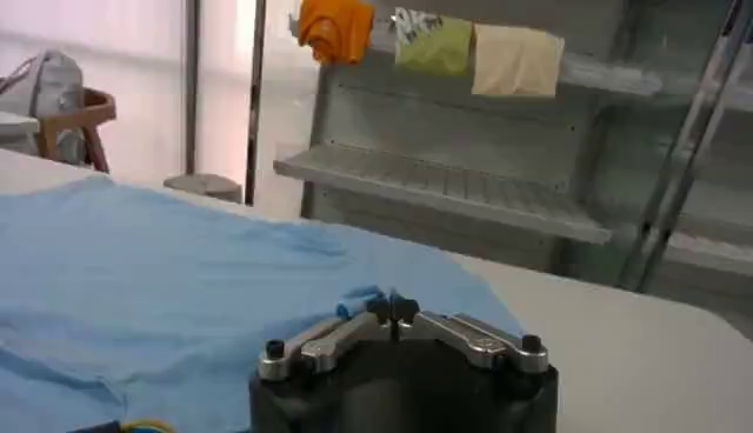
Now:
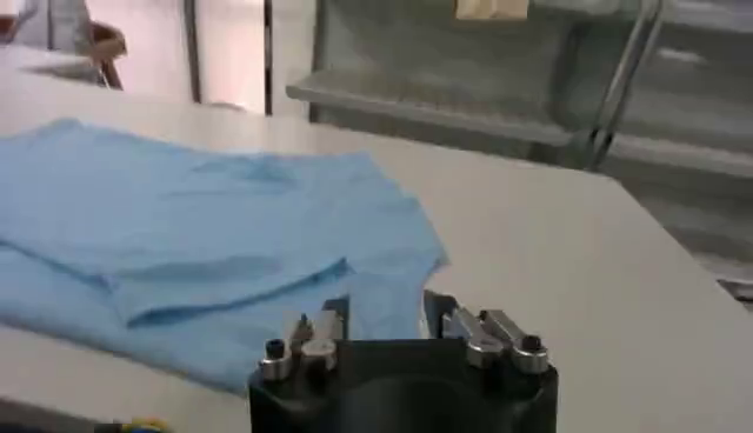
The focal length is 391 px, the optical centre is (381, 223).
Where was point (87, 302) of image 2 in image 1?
out of view
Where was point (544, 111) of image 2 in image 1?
[570, 200]
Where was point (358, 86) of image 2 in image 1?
[357, 164]
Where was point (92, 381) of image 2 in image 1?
out of view
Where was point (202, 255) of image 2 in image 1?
out of view
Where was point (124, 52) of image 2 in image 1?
[112, 117]
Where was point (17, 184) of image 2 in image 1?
out of view
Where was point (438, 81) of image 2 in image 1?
[448, 163]
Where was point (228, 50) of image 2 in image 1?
[226, 121]
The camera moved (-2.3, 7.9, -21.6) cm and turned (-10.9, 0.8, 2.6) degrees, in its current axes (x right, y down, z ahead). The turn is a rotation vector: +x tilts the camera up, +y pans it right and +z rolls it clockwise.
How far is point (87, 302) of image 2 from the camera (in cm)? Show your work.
In image 1: out of view, so can't triangulate
Depth by eye ≈ 28.7 cm
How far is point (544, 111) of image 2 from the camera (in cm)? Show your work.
In image 1: (570, 200)
Lens distortion: small
Without the rotation = (570, 200) rotated by (10.9, -0.8, -2.6) degrees = (566, 115)
Parallax in x = 566 − 544 = 22 px
Pixels from centre = 566 − 381 = 185 px
Depth = (focal length × move right − pixels from centre × move ahead) / parallax = (391 × (-2.3) − 185 × (-21.6)) / 22 = (-899.3 − (-3996)) / 22 = 3096.7 / 22 = 140.8 cm
